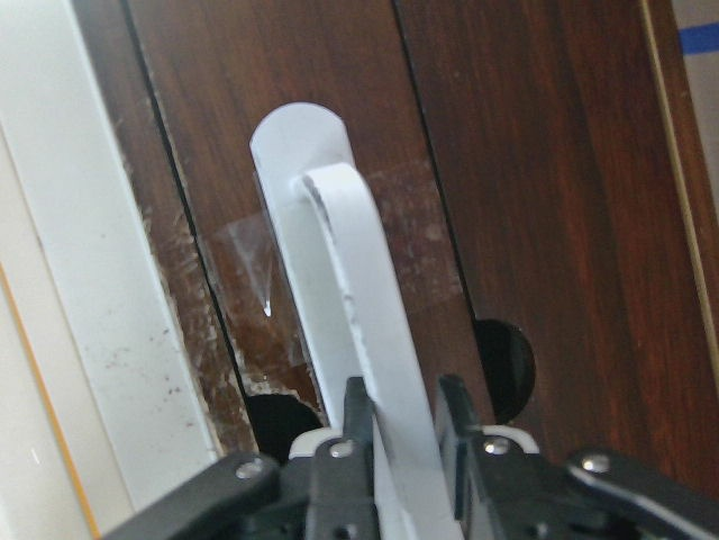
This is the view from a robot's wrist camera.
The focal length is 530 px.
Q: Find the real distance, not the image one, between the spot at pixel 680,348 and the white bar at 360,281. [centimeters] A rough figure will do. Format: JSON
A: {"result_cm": 15}
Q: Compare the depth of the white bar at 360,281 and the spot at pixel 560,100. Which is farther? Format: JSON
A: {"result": "spot at pixel 560,100"}
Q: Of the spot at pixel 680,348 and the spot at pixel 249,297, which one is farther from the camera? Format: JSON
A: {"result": "spot at pixel 680,348"}
